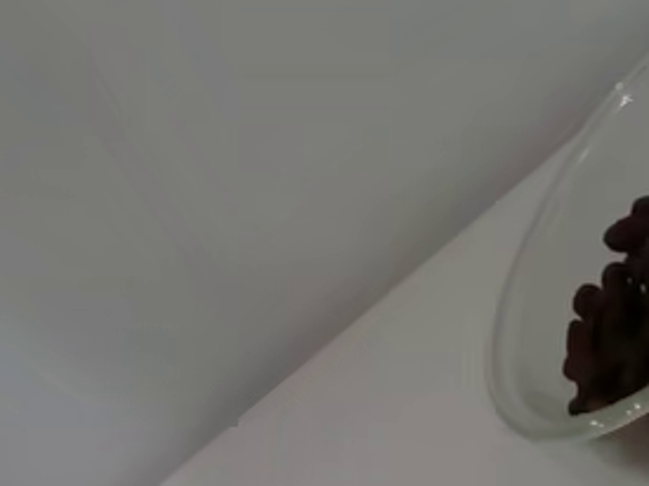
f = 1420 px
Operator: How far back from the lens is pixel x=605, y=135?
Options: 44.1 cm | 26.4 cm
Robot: 26.4 cm
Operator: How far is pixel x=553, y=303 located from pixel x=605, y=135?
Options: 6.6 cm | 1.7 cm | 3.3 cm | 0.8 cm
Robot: 3.3 cm
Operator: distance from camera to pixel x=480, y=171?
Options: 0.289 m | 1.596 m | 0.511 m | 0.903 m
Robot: 0.511 m
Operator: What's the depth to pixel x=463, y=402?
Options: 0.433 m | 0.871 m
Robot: 0.433 m
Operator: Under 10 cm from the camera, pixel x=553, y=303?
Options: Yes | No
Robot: No
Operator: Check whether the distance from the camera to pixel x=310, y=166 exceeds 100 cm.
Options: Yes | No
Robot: No
